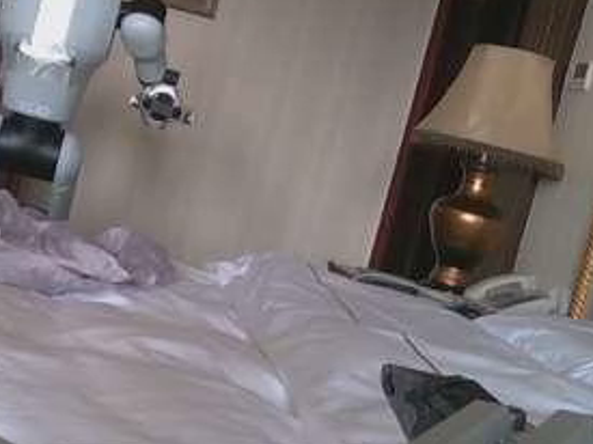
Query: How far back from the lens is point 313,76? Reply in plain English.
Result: Point 313,76 lies at roughly 3.75m from the camera.
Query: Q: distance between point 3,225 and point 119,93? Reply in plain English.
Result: Point 119,93 lies at a distance from point 3,225 of about 2.35m.
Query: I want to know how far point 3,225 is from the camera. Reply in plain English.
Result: The distance from the camera to point 3,225 is 1.31m.
